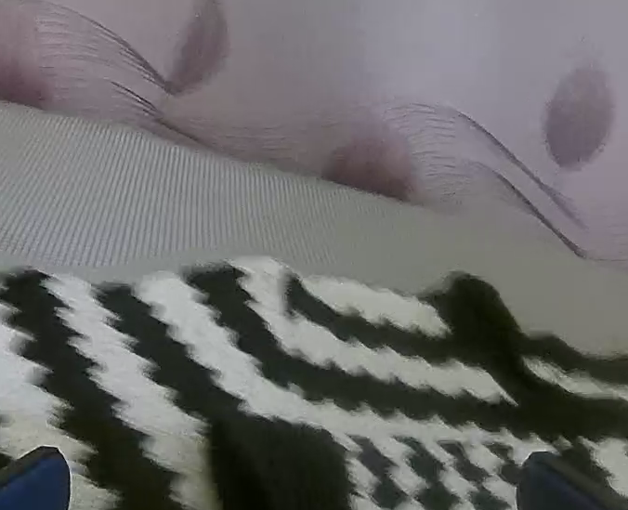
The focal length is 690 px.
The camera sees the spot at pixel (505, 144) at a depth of 0.505 m.
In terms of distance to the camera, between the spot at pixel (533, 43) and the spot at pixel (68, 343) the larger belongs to the spot at pixel (533, 43).
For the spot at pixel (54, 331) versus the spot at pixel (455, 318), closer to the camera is the spot at pixel (54, 331).
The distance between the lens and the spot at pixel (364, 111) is 0.475 m.
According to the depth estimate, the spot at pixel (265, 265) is 0.301 m from the camera.
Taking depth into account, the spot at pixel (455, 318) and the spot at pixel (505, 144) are 0.233 m apart.
